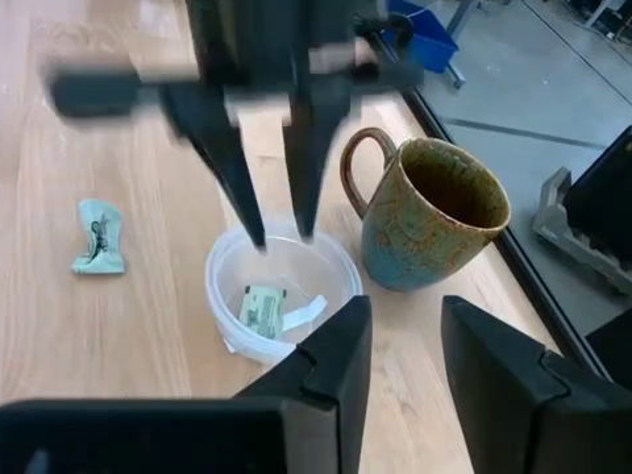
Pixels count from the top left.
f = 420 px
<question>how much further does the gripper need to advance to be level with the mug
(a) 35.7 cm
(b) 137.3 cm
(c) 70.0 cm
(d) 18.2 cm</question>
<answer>d</answer>
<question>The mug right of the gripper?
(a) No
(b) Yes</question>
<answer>b</answer>
